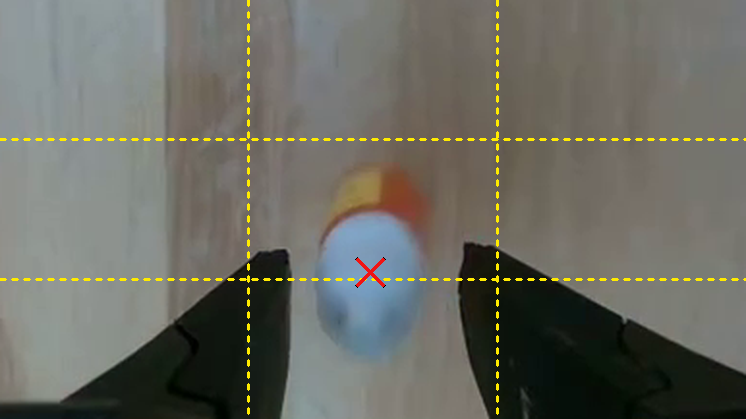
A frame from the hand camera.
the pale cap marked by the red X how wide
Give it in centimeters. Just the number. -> 1.7
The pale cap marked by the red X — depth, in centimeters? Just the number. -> 9.5
